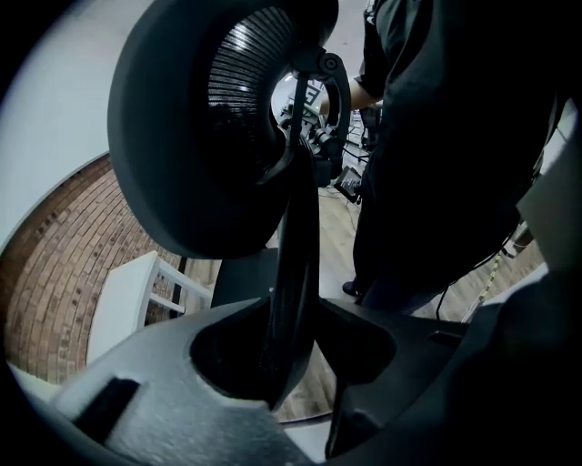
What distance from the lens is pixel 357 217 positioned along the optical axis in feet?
4.597

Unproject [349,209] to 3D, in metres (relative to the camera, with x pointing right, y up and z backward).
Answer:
(0.666, 0.226, -1.506)

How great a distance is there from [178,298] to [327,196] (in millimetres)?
2107

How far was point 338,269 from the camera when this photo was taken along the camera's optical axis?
42.54 inches

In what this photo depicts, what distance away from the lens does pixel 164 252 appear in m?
1.170

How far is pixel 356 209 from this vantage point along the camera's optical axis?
4.869ft

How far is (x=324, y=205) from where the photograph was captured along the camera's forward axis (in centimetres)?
162.6

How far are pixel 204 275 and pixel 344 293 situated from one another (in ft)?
4.531

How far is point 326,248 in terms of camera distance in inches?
48.35

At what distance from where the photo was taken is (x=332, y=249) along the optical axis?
3.985 feet

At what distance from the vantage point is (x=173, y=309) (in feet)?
3.048

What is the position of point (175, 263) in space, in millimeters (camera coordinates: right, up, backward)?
(-1349, -395, -1289)

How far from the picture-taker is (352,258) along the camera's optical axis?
111.8cm

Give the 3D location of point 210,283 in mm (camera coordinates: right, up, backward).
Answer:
(-818, -547, -1219)
